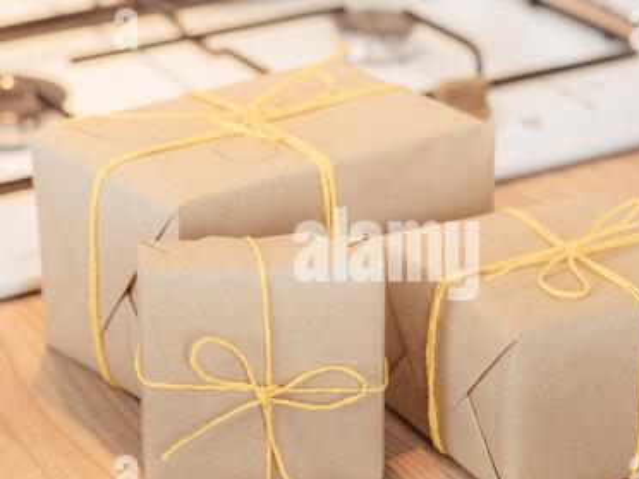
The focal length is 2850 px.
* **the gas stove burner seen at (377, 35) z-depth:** 2.60 m.
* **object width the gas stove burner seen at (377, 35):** 0.07 m.
